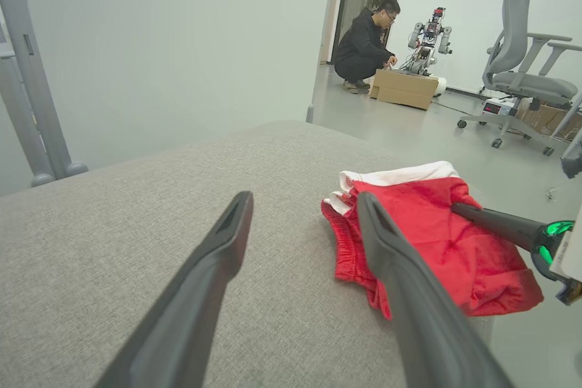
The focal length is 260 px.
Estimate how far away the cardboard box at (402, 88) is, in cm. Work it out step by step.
Actual span ≈ 58.4 cm
Edge pixels: (373, 83), (433, 95)
Span in the image = √((433 - 373)² + (95 - 83)²) = 61 px
Depth = focal length · actual span / span in the image = 260 · 58.4 / 61 = 248.9 cm
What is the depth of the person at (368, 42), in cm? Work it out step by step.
Actual span ≈ 60.4 cm
Edge pixels: (350, 25), (392, 65)
Span in the image = √((392 - 350)² + (65 - 25)²) = 58 px
Depth = focal length · actual span / span in the image = 260 · 60.4 / 58 = 270.8 cm
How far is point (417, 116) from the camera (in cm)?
238.0
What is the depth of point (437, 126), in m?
2.17
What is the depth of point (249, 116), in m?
0.98
